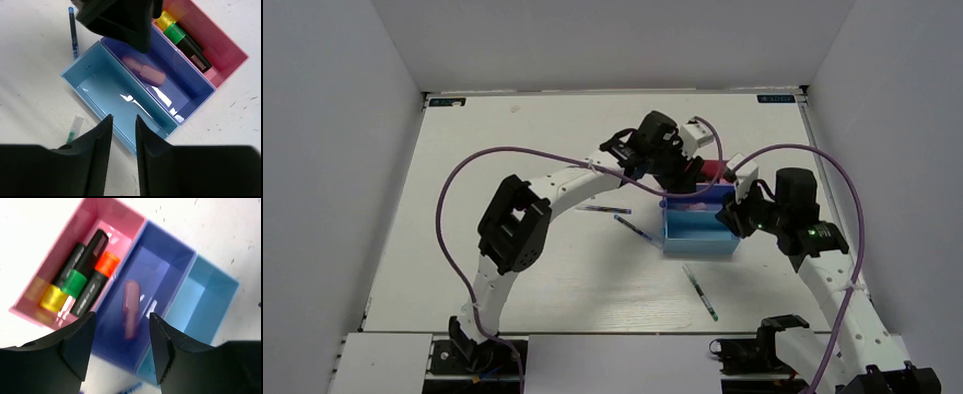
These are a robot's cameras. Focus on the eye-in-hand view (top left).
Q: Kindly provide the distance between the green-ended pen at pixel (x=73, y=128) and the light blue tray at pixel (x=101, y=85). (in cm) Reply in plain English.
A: A string stretched from the green-ended pen at pixel (x=73, y=128) to the light blue tray at pixel (x=101, y=85) would measure 9 centimetres.
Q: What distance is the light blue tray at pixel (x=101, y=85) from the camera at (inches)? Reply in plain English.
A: From the lens, the light blue tray at pixel (x=101, y=85) is about 11 inches away.
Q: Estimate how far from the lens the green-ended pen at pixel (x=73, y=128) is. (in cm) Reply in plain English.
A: The distance from the camera to the green-ended pen at pixel (x=73, y=128) is 28 centimetres.
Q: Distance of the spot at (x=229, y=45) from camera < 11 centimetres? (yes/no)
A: No
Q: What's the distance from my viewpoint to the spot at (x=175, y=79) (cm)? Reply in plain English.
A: The estimated depth of the spot at (x=175, y=79) from the camera is 29 centimetres.
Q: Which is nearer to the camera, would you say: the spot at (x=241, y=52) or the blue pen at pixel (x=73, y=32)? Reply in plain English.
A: In this photo, of the spot at (x=241, y=52) and the blue pen at pixel (x=73, y=32), the one closer to the camera is the spot at (x=241, y=52).
